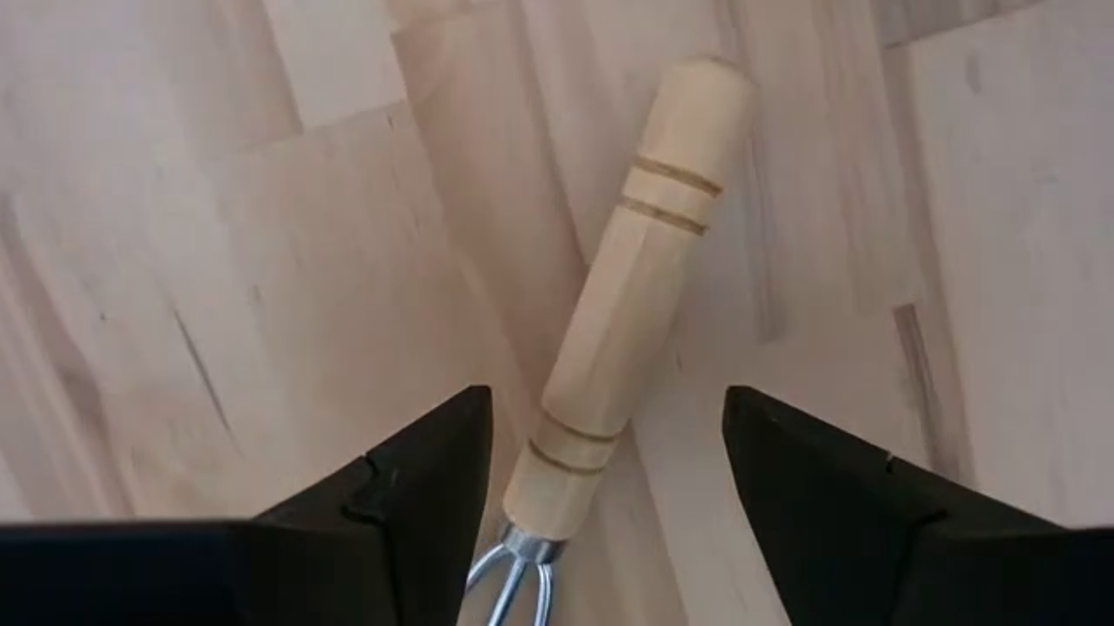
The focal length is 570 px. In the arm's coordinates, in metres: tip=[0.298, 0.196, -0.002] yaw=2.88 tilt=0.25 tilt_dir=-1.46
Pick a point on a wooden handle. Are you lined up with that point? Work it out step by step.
Wooden handle: at (698, 122)
Where the gripper would land: (613, 416)
Error right in the picture: about 0.014 m
Error up in the picture: about 0.052 m
Picture right, in the arm's axes = (cos(yaw), sin(yaw)) = (cos(2.88), sin(2.88)) = (-0.966, 0.259)
Picture up, in the arm's axes = (-sin(yaw), cos(yaw)) = (-0.259, -0.966)
Move = error right * picture right + error up * picture up = 0.014 * (-0.966, 0.259) + 0.052 * (-0.259, -0.966) = (-0.027, -0.047) m
Target = tip + move = (0.298, 0.196) + (-0.027, -0.047) = (0.271, 0.149) m
Distance to move = sqrt((-0.027)^2 + (-0.047)^2) = 0.054 m
Lined up (within 0.02 m)? 0.054 >= 0.02, so no
